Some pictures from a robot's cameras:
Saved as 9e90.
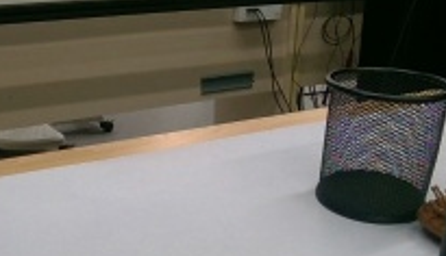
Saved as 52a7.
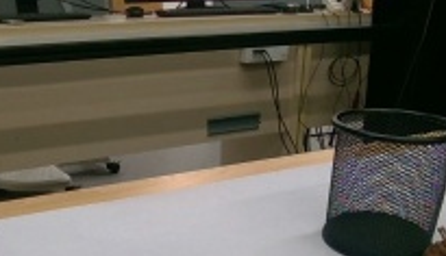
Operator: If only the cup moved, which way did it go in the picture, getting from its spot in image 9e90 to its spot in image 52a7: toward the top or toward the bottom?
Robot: toward the bottom
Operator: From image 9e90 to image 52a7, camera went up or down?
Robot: up
